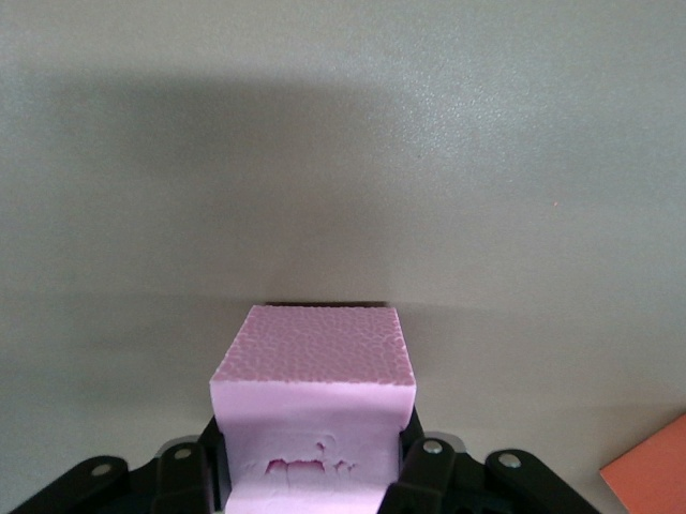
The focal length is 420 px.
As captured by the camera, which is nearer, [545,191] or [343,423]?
[343,423]

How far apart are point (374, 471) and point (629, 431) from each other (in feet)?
0.528

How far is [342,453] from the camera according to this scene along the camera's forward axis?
0.124m

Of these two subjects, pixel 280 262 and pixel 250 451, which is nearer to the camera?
pixel 250 451

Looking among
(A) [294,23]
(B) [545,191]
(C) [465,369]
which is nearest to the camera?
(A) [294,23]

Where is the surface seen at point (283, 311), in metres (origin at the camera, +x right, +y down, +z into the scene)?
(-0.025, 0.021, 0.166)

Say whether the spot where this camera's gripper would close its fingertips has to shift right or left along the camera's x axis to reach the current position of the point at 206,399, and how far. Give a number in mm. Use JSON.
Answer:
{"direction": "left", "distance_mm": 54}

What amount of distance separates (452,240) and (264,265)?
7.9 cm

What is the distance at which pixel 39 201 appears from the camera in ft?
0.528

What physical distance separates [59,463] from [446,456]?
0.196 meters

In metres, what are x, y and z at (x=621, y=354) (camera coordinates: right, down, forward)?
(0.130, 0.046, 0.194)

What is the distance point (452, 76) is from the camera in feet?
0.503

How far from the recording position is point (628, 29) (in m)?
0.151

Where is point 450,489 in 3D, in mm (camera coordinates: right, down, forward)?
(25, 55, 98)

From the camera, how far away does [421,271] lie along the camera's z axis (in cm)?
17.7

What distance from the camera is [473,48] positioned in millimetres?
151

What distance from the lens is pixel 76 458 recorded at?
200 millimetres

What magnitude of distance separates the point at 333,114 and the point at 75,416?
181 millimetres

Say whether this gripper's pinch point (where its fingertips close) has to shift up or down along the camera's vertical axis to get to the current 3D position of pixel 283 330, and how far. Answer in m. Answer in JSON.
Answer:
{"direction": "up", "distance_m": 0.034}

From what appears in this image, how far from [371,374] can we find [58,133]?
0.144 m

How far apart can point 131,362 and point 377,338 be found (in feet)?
0.381

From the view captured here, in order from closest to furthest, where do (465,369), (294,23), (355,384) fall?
(355,384) < (294,23) < (465,369)

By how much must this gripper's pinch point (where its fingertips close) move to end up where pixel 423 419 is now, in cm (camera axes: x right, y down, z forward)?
(4.9, 1.8, 3.7)

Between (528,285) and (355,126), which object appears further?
(528,285)

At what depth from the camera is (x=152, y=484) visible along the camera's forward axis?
0.106 meters

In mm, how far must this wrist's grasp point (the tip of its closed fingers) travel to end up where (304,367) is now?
47

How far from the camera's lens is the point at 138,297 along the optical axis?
175mm
